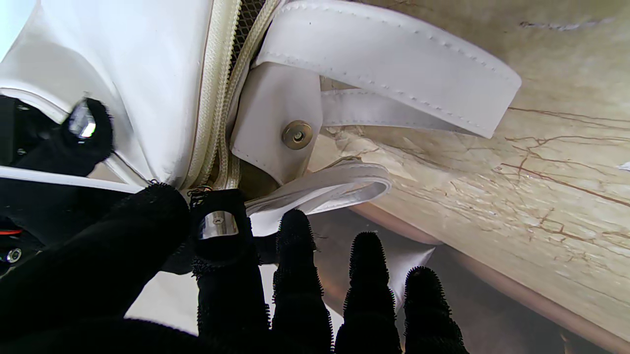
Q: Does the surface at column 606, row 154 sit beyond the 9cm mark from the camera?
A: yep
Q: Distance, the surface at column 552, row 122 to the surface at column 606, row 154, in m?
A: approx. 0.027m
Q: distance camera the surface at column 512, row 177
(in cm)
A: approx. 17.2cm
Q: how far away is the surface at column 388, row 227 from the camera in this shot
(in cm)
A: approx. 53.3cm
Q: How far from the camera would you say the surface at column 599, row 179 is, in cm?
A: approx. 12.9cm
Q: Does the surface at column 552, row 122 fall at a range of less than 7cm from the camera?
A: nope
